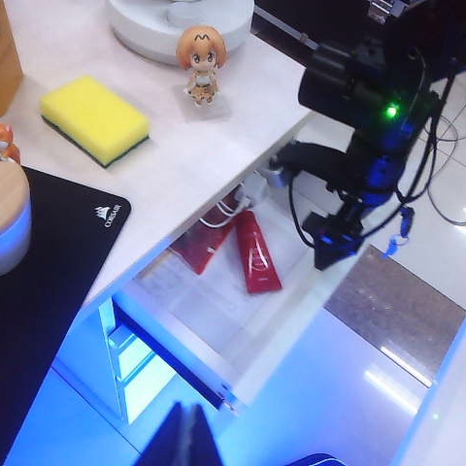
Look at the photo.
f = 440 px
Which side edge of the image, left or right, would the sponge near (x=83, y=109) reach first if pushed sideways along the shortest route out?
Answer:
left
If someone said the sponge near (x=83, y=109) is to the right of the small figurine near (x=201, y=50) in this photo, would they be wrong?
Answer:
yes
